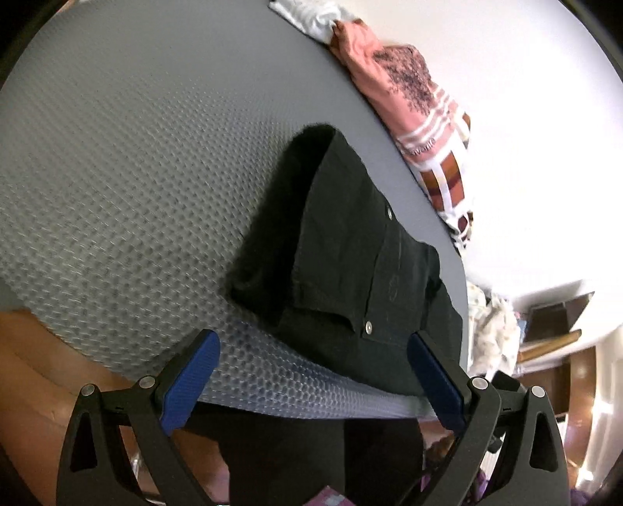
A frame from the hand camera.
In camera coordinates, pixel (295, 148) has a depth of 191 millimetres.
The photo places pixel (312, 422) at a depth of 172 millimetres.
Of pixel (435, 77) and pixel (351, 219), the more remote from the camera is pixel (435, 77).
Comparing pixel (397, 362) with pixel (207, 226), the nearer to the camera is pixel (207, 226).
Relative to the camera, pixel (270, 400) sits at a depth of 128 millimetres.
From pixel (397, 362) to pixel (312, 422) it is 103 millimetres.
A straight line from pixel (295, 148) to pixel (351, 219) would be 85 millimetres long.
